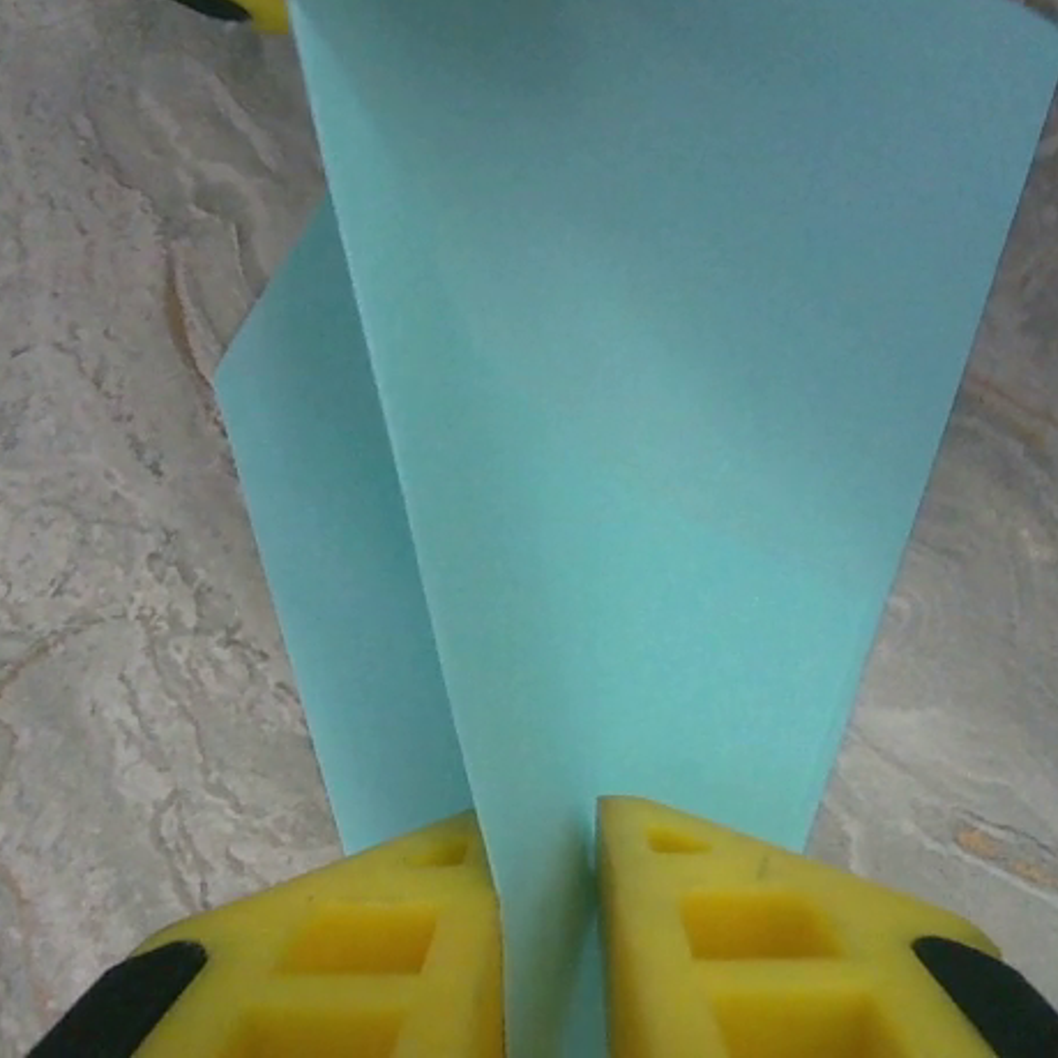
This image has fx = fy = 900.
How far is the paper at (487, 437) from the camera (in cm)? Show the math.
Actual size ~ 9.7 cm
Edge pixels: (231, 355), (896, 569)
Size in the image = sqrt((896 - 231)**2 + (569 - 355)**2) = 699 px
Distance from the camera = focal length * actual size / size in the image = 900 * 9.7 / 699 = 12.5 cm
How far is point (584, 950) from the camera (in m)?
0.089
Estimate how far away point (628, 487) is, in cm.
11.7
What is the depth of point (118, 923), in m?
0.106
